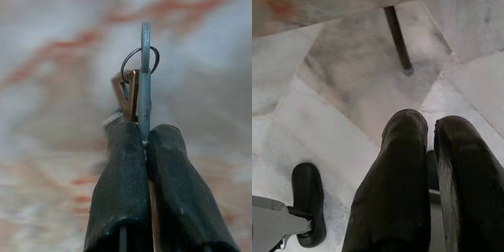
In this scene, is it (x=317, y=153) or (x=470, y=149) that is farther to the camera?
(x=317, y=153)

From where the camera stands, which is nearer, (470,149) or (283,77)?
(470,149)

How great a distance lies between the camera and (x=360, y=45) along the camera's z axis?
672mm

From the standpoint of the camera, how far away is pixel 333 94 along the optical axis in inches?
27.06

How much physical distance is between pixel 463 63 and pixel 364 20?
0.867ft

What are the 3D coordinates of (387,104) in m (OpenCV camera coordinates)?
(0.024, -0.053, 0.665)

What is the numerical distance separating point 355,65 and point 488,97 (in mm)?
328

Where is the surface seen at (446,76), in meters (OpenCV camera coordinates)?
(0.164, -0.119, 0.639)

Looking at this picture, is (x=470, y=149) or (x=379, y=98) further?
(x=379, y=98)

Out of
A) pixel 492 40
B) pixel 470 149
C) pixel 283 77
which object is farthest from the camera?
pixel 283 77

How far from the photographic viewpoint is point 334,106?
27.08 inches

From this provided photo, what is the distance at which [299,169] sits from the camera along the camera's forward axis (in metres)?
0.685

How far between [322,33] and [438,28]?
11.14 inches

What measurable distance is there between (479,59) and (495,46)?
0.048 metres

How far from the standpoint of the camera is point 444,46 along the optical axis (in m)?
0.638

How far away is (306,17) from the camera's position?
1.325 ft

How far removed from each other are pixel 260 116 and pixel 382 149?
2.304 ft

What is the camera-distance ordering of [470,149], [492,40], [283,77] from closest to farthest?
[470,149] → [492,40] → [283,77]

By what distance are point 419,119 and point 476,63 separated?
0.593 m

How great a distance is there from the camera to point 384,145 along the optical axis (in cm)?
8.2

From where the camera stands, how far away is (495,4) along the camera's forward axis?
2.013 feet

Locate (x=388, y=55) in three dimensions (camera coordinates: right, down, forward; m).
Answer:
(0.027, -0.171, 0.661)

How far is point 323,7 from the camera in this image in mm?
386
